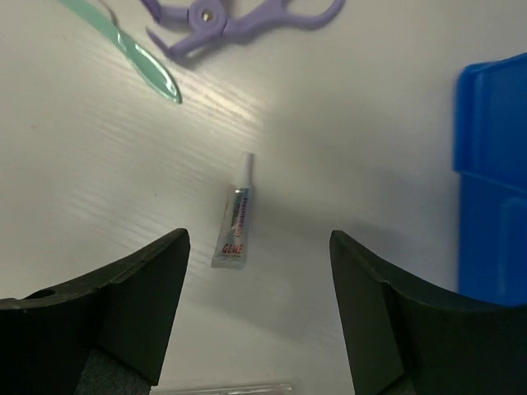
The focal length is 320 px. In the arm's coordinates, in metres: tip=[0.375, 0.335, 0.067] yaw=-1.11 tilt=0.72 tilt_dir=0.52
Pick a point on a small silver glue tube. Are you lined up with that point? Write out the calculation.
Small silver glue tube: at (234, 224)
Where the gripper would land, going straight down: (265, 215)
Gap right in the image ~ -0.020 m
Gap up in the image ~ -0.006 m
Image right, in the arm's axes = (cos(yaw), sin(yaw)) = (cos(-1.11), sin(-1.11)) = (0.445, -0.896)
Image up, in the arm's axes = (-sin(yaw), cos(yaw)) = (0.896, 0.445)
Move = gap right * image right + gap up * image up = -0.020 * (0.445, -0.896) + (-0.006) * (0.896, 0.445) = (-0.014, 0.015) m
New position = tip + move = (0.375, 0.335) + (-0.014, 0.015) = (0.361, 0.350) m
Distance to move = sqrt((-0.014)**2 + 0.015**2) = 0.021 m
Lined up (within 0.02 m)? 0.021 >= 0.02, so no
